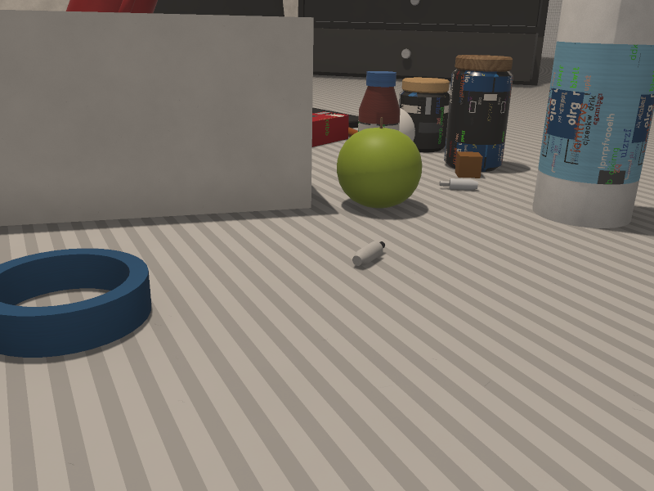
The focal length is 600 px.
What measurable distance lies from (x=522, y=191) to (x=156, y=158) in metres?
0.380

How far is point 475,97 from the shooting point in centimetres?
69.7

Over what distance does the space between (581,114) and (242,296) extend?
331 mm

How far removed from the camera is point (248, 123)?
53.2cm

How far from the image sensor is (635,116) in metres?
0.504

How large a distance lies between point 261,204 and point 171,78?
0.444 ft

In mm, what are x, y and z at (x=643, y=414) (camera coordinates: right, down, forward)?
(146, 78, 278)

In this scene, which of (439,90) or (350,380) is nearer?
(350,380)

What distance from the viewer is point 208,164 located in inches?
21.06

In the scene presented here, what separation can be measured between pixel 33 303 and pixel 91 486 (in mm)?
180

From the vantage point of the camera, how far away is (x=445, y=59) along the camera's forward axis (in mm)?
1765

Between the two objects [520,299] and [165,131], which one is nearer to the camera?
[520,299]

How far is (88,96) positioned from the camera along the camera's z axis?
490mm

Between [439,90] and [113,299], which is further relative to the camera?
[439,90]

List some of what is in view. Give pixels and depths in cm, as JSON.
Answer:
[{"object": "block", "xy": [468, 164], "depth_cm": 69.5}, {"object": "plug", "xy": [368, 253], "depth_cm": 43.7}, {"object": "jar", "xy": [427, 110], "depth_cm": 80.9}]

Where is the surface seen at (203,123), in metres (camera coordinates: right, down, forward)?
(-0.107, -0.105, 0.522)

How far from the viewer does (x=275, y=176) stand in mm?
555

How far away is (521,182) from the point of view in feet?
2.258
